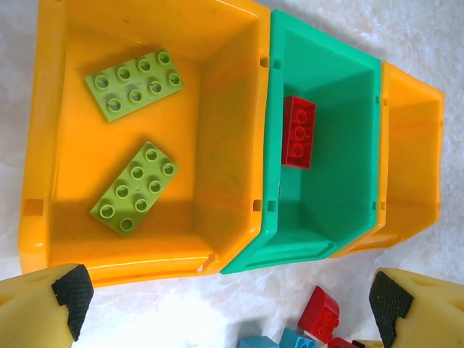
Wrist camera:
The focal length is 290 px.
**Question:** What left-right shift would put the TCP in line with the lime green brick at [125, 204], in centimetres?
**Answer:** 7.2 to the left

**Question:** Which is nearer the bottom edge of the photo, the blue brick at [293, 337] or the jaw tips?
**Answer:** The blue brick at [293, 337].

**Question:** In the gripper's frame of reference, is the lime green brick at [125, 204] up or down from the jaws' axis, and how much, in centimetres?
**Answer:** 3.1 down

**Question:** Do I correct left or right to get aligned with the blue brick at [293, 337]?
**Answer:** right

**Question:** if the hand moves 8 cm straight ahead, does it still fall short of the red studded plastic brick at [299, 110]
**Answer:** Yep.

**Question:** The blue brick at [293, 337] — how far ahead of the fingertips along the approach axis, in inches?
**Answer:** 4.5

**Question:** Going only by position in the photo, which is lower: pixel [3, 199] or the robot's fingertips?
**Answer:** The robot's fingertips.

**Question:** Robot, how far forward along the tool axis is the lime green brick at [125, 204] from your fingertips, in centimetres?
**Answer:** 9.7

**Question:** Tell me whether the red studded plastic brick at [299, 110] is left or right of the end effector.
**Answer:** right

